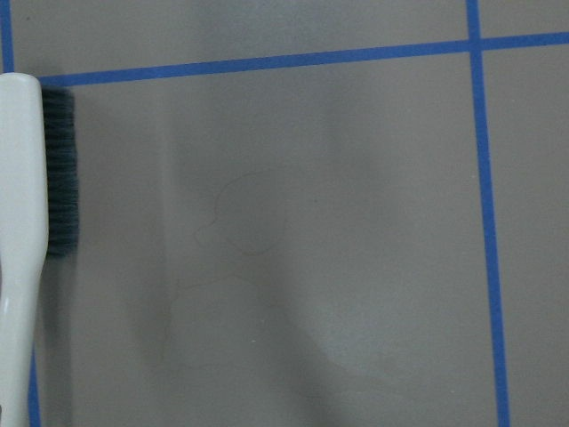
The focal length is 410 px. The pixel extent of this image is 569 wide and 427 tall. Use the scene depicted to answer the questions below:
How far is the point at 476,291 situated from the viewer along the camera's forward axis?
0.341m

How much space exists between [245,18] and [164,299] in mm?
248

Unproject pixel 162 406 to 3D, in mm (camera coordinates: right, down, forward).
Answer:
(-106, 168, 353)

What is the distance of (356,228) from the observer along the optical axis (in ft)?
1.129

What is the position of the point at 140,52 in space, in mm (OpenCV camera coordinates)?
(-124, -135, 349)

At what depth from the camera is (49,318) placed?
1.168 ft

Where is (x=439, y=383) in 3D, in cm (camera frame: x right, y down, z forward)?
(12.9, 14.3, 34.3)

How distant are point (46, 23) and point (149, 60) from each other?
9.6 cm

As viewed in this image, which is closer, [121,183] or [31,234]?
[31,234]

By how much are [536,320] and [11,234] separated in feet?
1.387

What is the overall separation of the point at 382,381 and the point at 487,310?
0.346 feet

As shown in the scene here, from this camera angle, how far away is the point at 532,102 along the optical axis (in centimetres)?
33.6

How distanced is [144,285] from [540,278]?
1.089 ft

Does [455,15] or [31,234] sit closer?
[31,234]

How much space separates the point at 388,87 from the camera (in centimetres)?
34.1

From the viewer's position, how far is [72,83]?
1.153 feet

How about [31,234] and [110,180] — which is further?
[110,180]

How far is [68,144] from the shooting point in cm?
35.1

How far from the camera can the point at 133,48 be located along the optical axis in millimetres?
349

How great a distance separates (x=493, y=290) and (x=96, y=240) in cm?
33.8

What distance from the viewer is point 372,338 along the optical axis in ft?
1.133
